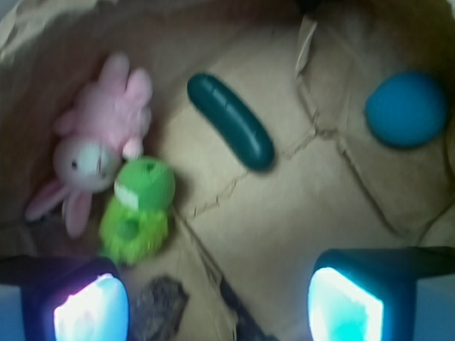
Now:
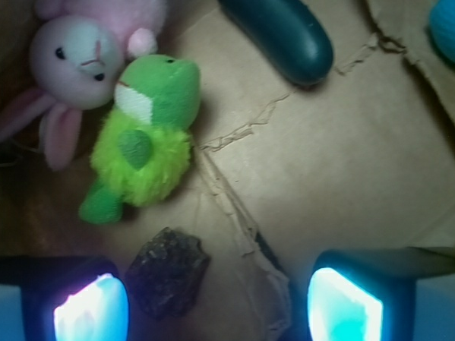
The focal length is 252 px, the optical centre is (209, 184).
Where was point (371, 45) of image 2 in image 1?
[312, 133]
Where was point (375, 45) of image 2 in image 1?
[315, 133]
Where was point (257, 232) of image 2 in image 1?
[222, 280]
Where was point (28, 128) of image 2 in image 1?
[54, 210]
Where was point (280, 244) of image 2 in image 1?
[241, 289]
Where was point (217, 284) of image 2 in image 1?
[194, 318]
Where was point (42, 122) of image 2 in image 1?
[64, 205]
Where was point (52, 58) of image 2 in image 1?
[68, 166]
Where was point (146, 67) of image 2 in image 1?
[135, 172]
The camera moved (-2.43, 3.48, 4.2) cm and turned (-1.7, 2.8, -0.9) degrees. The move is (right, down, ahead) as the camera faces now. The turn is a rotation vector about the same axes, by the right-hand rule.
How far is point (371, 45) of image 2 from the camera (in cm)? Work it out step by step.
Match in image 1: (312, 133)
Lens distortion: too large to triangulate
Estimated depth ≈ 12.1 cm
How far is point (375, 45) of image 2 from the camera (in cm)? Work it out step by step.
Match in image 1: (315, 133)
Lens distortion: too large to triangulate
Estimated depth ≈ 12.0 cm
